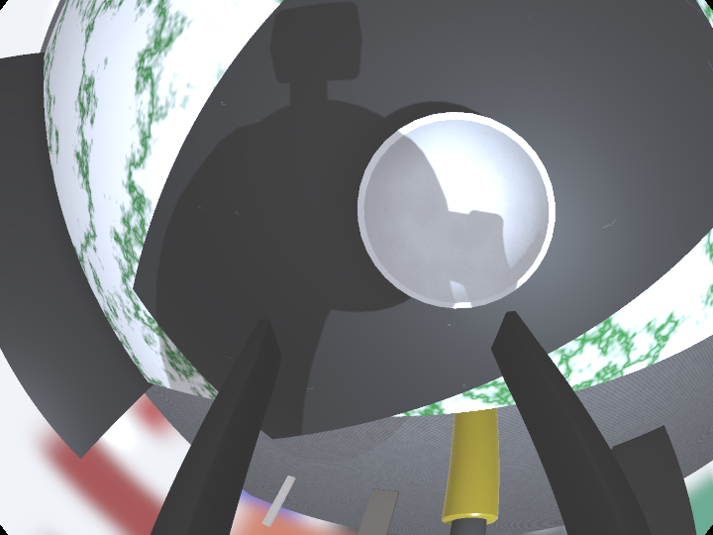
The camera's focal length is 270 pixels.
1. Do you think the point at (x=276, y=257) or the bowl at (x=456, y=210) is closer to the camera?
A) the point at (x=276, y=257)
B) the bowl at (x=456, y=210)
B
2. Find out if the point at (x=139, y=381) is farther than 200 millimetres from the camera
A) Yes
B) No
A
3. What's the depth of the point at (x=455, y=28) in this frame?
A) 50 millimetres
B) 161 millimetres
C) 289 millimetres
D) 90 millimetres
D
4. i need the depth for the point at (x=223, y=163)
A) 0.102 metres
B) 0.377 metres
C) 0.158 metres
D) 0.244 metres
C
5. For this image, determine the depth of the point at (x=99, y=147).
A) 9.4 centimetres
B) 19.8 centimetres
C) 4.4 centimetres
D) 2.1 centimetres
B
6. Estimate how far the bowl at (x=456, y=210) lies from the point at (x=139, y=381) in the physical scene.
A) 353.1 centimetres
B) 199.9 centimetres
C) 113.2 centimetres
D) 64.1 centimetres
D
